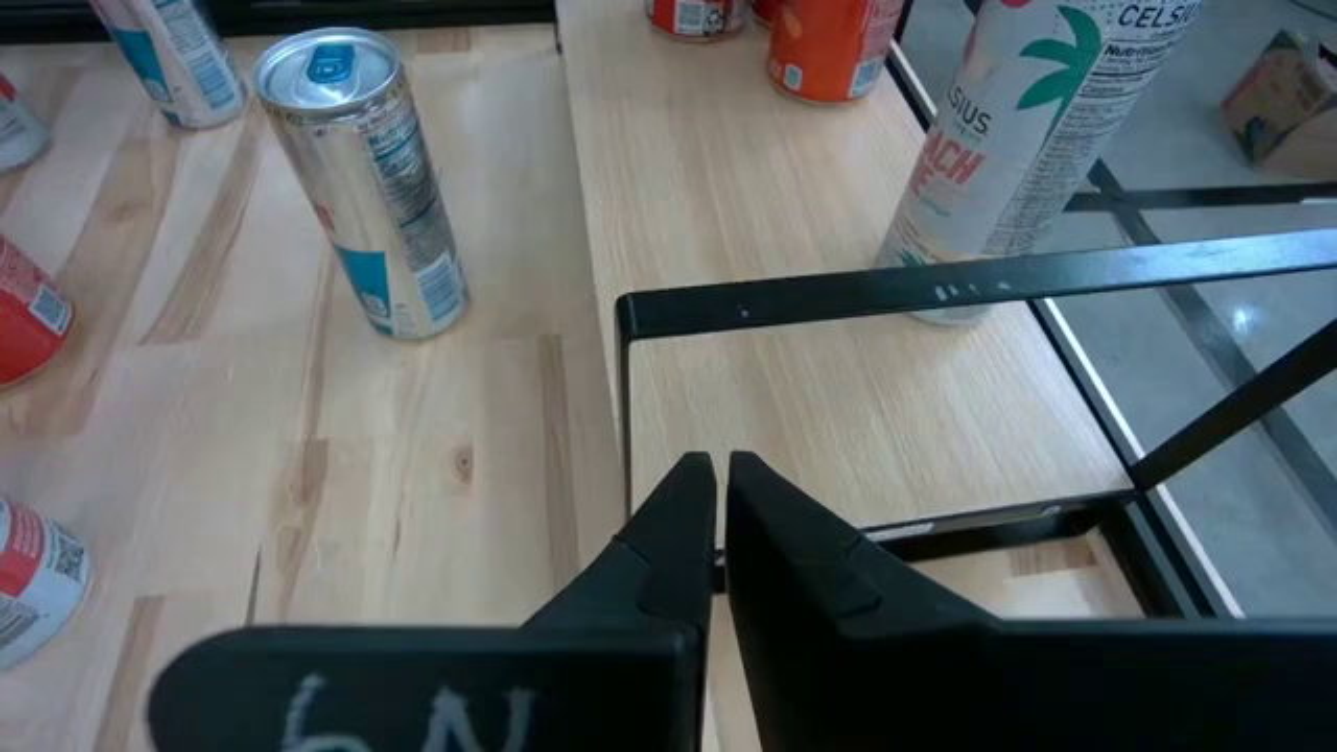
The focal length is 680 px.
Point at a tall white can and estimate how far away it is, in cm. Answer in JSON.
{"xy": [1022, 126], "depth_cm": 21.6}
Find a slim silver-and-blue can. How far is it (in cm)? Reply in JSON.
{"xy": [377, 178], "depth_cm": 26.0}
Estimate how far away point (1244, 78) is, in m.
1.83
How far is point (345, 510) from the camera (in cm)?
28.9
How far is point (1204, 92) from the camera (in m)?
1.95
